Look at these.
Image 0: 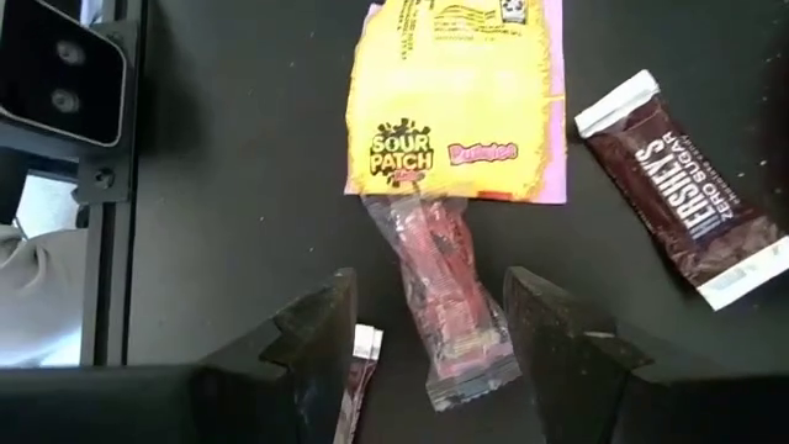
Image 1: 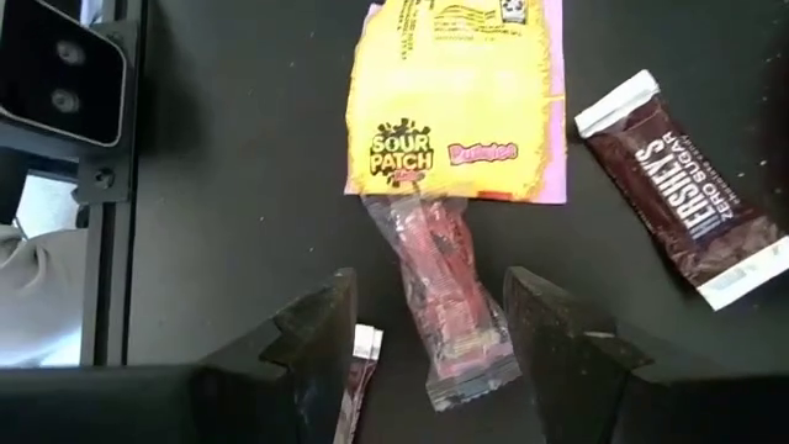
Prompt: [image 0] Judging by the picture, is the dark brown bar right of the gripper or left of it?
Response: right

